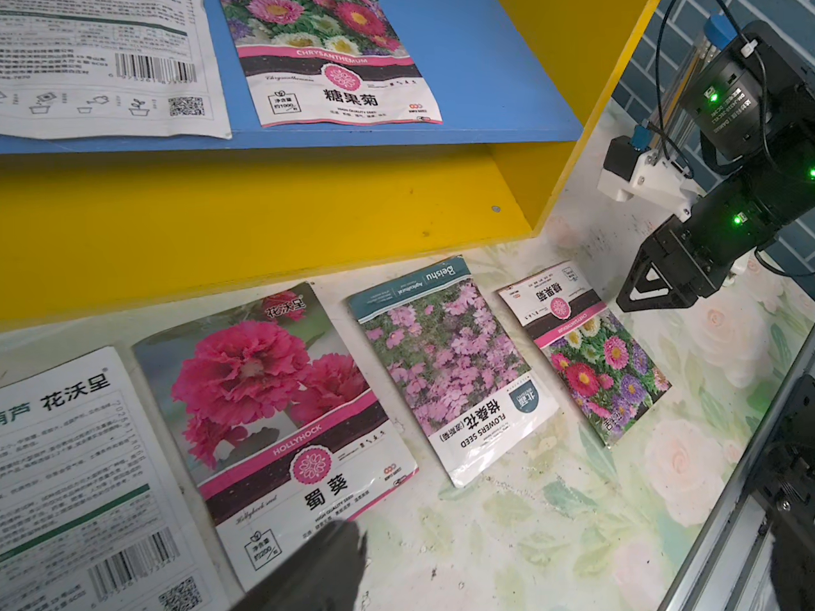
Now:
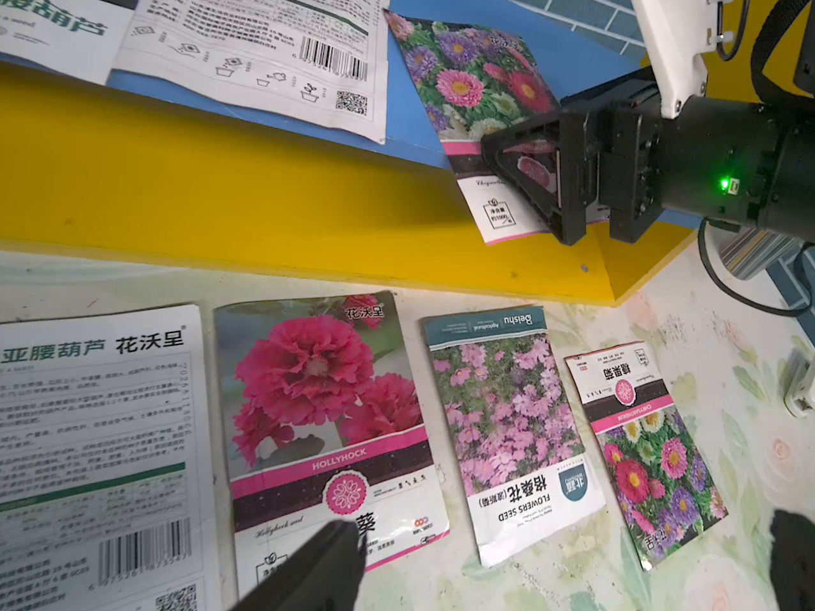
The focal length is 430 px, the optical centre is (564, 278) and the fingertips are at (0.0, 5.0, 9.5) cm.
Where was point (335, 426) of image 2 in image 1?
[285, 413]
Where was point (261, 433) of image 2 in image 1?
[214, 439]
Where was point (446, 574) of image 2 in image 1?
[425, 503]
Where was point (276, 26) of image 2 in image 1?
[82, 50]
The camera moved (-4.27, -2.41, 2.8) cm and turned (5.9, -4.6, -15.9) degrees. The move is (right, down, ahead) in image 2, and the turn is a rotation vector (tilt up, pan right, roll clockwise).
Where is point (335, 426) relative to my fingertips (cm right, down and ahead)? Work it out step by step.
In image 1: (285, 413)
Lens distortion: small
Corrected for the turn = (285, 413) rotated by (-5.9, 4.6, 15.9) degrees = (293, 378)
Shift in y = 378 - 426 = -48 px
Pixels from centre = 378 - 278 = 100 px
Depth = (focal length · move down - pixels from centre · move ahead) / shift = (430 · (-2.41) - 100 · 2.8) / (-48) = (-1036.3 - 280) / (-48) = -1316.3 / (-48) = 27.4 cm
Right of the camera ≈ -14.5 cm
Down from the camera ≈ 8.8 cm
From the fingertips = (right, down, depth) - fingertips = (-14.5, 8.8, 27.4) - (0.0, 5.0, 9.5) = (-14.5, 3.8, 17.9) cm
Between the fingers? no
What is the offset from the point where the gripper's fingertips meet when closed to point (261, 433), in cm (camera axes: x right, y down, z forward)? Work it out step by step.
In image 1: (214, 439)
Lens distortion: small
Corrected for the turn = (214, 439) rotated by (-5.9, 4.6, 15.9) degrees = (223, 383)
Shift in y = 383 - 433 = -50 px
Pixels from centre = 383 - 278 = 105 px
Depth = (focal length · move down - pixels from centre · move ahead) / shift = (430 · (-2.41) - 105 · 2.8) / (-50) = (-1036.3 - 294) / (-50) = -1330.3 / (-50) = 26.6 cm
Right of the camera ≈ -18.7 cm
Down from the camera ≈ 8.9 cm
From the fingertips = (right, down, depth) - fingertips = (-18.7, 8.9, 26.6) - (0.0, 5.0, 9.5) = (-18.7, 3.9, 17.1) cm
Between the fingers? no
